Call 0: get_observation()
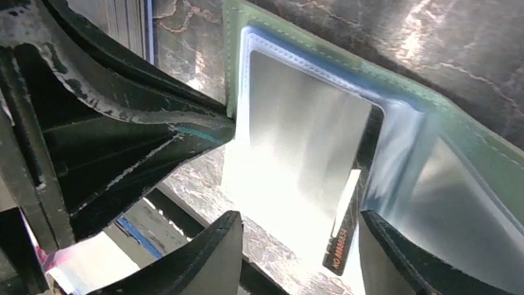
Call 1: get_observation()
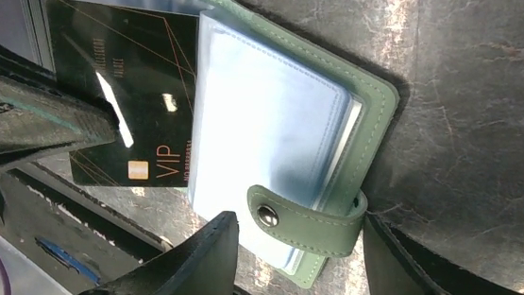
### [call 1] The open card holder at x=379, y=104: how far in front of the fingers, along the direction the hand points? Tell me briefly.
0.7 inches from the fingertips.

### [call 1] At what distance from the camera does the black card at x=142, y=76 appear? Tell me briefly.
6.2 inches from the camera.

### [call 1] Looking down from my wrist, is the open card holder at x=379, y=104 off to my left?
Nope.

